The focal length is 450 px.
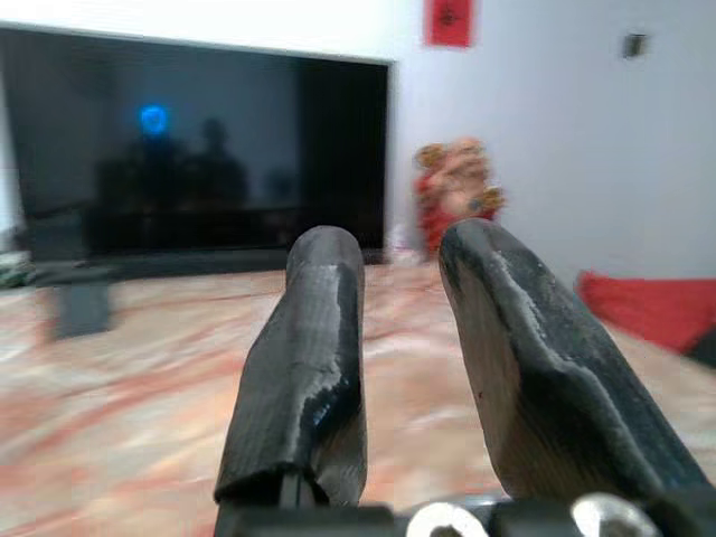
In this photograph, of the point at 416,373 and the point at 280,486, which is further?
the point at 416,373

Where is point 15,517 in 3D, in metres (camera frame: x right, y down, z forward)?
(-0.220, 0.166, 0.286)

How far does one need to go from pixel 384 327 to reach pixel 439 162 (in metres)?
1.037

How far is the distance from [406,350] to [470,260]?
47.0 centimetres

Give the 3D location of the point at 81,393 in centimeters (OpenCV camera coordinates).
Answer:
(-26.6, 12.9, 42.7)

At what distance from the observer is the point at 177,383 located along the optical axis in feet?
1.468

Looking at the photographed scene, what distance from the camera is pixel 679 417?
1.369 ft

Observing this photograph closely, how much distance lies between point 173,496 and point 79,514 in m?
0.057

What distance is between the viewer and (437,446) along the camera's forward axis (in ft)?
1.185

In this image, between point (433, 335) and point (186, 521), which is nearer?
point (186, 521)

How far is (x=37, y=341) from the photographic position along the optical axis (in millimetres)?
536

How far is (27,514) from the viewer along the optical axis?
0.288m

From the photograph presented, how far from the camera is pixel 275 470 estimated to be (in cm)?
6.1

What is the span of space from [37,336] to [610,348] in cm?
65.6

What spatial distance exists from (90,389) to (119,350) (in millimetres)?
86

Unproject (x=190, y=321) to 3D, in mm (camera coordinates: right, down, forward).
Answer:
(-228, 84, 609)

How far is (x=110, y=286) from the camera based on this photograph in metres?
0.583

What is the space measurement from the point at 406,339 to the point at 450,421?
0.177 metres

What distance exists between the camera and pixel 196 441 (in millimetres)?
362

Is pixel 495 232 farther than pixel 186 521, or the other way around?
pixel 186 521

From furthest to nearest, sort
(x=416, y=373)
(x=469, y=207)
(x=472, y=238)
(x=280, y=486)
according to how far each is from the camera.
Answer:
(x=469, y=207), (x=416, y=373), (x=472, y=238), (x=280, y=486)

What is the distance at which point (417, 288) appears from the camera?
2.576ft

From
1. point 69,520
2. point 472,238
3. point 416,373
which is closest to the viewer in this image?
point 472,238
